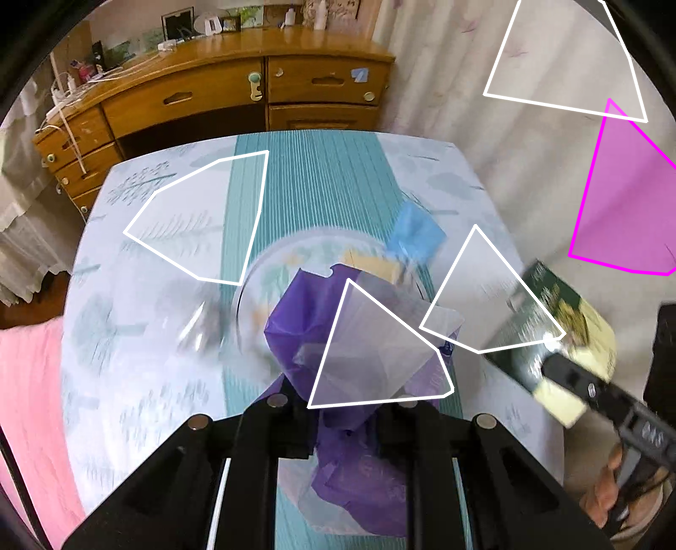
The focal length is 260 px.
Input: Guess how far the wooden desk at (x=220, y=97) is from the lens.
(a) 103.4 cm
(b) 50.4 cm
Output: b
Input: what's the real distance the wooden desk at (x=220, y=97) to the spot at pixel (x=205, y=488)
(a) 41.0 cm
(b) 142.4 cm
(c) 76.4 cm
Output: c
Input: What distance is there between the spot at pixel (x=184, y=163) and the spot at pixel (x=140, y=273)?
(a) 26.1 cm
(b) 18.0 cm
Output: b
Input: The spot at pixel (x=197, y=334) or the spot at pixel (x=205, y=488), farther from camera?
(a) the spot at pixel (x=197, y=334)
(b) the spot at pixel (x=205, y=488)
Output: a
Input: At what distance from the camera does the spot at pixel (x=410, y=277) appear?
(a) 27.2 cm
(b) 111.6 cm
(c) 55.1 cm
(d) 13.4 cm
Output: a
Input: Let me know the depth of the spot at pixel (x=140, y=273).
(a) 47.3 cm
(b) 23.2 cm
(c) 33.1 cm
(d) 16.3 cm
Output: b
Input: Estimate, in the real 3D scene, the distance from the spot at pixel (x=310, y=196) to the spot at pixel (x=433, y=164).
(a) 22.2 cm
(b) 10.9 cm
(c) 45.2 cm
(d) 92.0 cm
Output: a
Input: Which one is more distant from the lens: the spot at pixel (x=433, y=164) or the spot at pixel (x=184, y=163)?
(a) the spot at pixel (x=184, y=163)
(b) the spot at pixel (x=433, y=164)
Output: b
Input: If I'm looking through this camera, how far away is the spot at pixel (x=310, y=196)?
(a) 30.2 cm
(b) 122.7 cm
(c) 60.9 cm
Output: a
